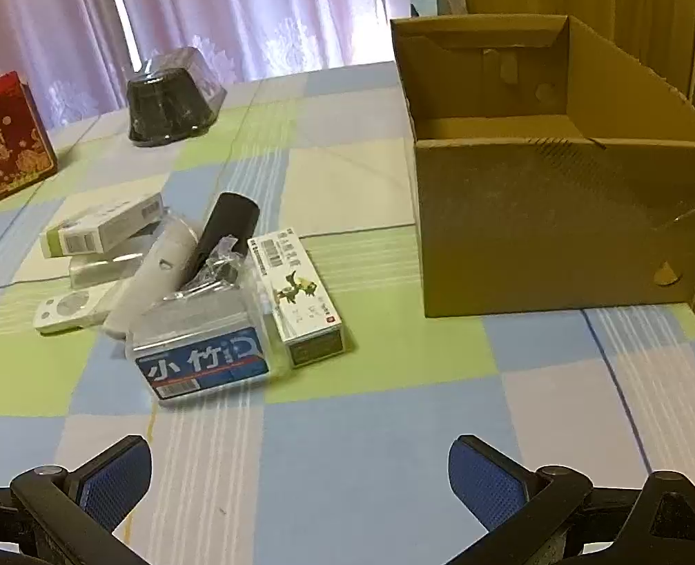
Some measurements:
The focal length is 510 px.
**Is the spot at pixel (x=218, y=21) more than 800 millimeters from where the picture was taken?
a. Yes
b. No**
a. Yes

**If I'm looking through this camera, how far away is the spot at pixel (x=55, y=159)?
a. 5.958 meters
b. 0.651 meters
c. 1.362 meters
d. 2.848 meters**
b. 0.651 meters

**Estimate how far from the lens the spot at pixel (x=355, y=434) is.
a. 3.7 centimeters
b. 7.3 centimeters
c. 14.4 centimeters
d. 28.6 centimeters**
d. 28.6 centimeters

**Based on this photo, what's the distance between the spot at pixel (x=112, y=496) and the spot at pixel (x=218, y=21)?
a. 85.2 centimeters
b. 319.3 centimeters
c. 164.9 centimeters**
c. 164.9 centimeters

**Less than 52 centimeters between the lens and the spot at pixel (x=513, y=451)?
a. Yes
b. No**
a. Yes

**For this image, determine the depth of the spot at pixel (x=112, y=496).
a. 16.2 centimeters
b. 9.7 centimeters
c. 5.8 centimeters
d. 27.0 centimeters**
b. 9.7 centimeters

